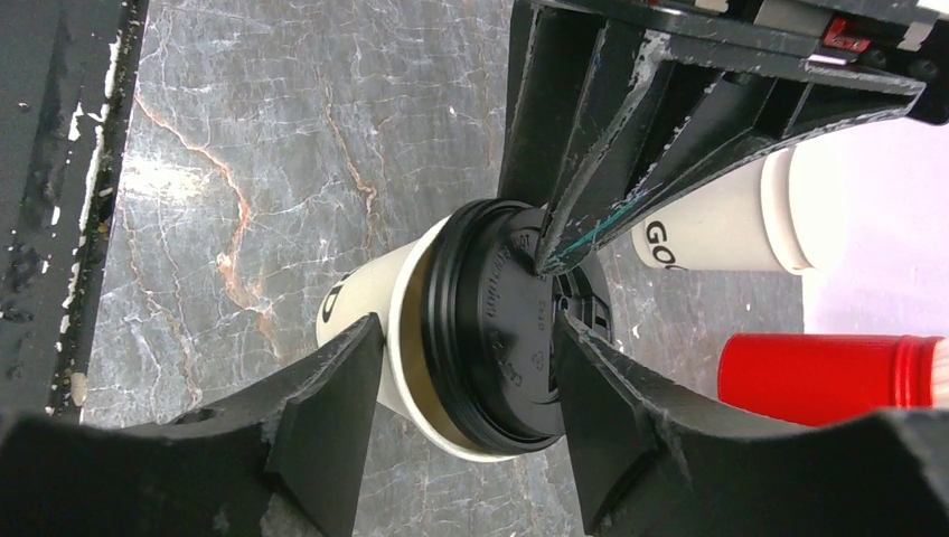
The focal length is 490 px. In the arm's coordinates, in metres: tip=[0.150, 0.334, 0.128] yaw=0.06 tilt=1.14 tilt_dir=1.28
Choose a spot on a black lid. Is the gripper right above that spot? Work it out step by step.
Black lid: pixel (489, 302)
Going straight down, the gripper lands at: (466, 324)
Offset right in the picture ≈ 0.005 m
Offset up in the picture ≈ 0.007 m
Picture right, in the arm's axes = (cos(yaw), sin(yaw)) = (cos(0.06), sin(0.06)) = (0.998, 0.060)
Picture up, in the arm's axes = (-sin(yaw), cos(yaw)) = (-0.060, 0.998)
Move = offset right * picture right + offset up * picture up = 0.005 * (0.998, 0.060) + 0.007 * (-0.060, 0.998) = (0.005, 0.007) m
Target = tip + move = (0.150, 0.334) + (0.005, 0.007) = (0.155, 0.341) m
Length of the move = sqrt(0.005^2 + 0.007^2) = 0.009 m
Lined up (within 0.02 m)? 0.009 < 0.02, so yes
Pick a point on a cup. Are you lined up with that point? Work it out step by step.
Cup: pixel (759, 223)
Going straight down, the gripper lands at: (466, 324)
Offset right in the picture ≈ 0.242 m
Offset up in the picture ≈ 0.069 m
Picture right, in the arm's axes = (cos(yaw), sin(yaw)) = (cos(0.06), sin(0.06)) = (0.998, 0.060)
Picture up, in the arm's axes = (-sin(yaw), cos(yaw)) = (-0.060, 0.998)
Move = offset right * picture right + offset up * picture up = 0.242 * (0.998, 0.060) + 0.069 * (-0.060, 0.998) = (0.237, 0.083) m
Target = tip + move = (0.150, 0.334) + (0.237, 0.083) = (0.387, 0.417) m
Length of the move = sqrt(0.237^2 + 0.083^2) = 0.251 m
Lined up (within 0.02 m)? 0.251 >= 0.02, so no
